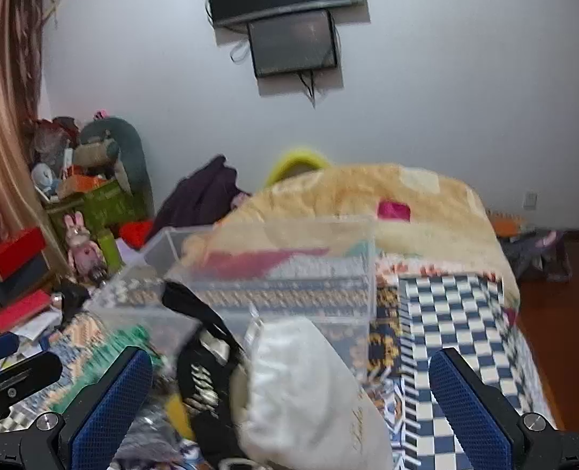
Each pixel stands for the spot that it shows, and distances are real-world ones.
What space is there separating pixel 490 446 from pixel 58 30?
8.657 feet

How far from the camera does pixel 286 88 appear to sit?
5.059ft

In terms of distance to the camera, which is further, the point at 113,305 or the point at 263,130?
the point at 263,130

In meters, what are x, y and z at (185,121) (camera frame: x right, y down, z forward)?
(-0.570, -0.633, 1.699)

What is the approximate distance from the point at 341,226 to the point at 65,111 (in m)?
2.281

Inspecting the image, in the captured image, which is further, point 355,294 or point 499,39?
point 499,39

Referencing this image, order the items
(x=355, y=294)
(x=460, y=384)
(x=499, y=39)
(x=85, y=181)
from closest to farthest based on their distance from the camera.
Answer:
(x=460, y=384), (x=355, y=294), (x=499, y=39), (x=85, y=181)

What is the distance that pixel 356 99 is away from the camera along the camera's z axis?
1.502m

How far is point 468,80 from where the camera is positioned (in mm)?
1330

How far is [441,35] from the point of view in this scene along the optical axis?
126.6 centimetres

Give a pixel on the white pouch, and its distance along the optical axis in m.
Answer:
(315, 403), 0.156 m

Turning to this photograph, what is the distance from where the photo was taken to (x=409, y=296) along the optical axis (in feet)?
1.082

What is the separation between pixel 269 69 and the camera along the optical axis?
144.4cm

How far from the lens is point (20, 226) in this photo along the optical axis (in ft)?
4.675

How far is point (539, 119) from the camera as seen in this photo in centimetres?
130.3

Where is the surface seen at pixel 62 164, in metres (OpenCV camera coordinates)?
(-1.349, -0.452, 1.612)

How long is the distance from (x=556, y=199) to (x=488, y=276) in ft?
5.703

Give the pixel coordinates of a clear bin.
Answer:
[277, 275]

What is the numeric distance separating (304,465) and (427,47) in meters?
1.692
